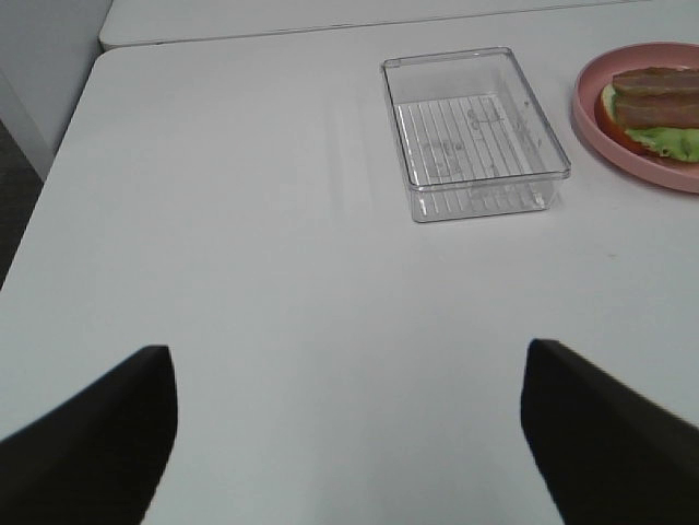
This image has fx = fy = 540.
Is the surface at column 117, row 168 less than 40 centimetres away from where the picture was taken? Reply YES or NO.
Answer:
NO
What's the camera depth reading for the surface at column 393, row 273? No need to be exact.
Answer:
around 44 centimetres
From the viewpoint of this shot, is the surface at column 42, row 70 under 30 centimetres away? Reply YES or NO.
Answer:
NO
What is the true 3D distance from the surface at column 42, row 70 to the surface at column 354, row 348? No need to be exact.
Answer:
around 45 centimetres
